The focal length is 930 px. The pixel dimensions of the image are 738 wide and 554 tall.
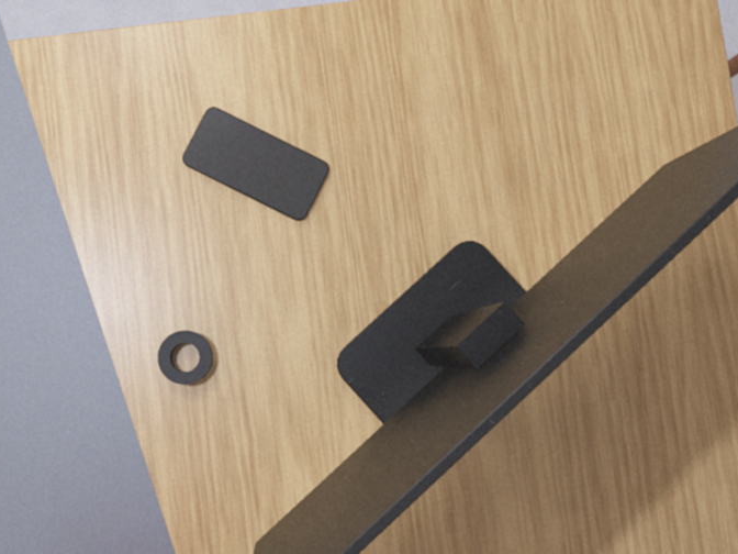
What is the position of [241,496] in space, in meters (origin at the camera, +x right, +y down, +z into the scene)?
(-0.142, 0.242, 1.020)

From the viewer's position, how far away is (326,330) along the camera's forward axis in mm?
1043

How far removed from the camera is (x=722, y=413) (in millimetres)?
1070

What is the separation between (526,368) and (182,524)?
54.1cm

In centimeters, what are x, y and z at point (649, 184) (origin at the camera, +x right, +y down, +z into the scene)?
(27.8, -9.2, 93.5)

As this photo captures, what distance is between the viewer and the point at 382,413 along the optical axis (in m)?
1.03

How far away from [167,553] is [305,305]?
0.31 metres

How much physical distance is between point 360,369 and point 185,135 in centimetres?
33.2

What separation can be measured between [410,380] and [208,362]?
225 mm

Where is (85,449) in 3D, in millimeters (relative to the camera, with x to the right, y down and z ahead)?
(-313, 190, 1010)

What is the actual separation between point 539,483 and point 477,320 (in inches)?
12.52

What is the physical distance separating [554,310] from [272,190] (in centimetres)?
41.8

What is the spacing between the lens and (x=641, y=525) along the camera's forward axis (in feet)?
3.45

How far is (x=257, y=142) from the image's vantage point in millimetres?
1047

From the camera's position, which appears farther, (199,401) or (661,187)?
(199,401)

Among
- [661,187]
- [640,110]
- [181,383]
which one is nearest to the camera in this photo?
[661,187]

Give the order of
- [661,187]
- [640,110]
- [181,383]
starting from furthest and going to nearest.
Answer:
[640,110] > [181,383] > [661,187]

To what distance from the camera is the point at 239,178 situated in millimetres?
1042

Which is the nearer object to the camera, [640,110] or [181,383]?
[181,383]

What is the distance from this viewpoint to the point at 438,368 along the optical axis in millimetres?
1039

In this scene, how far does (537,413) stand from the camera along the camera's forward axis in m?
1.05

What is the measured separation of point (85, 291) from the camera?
1025 mm
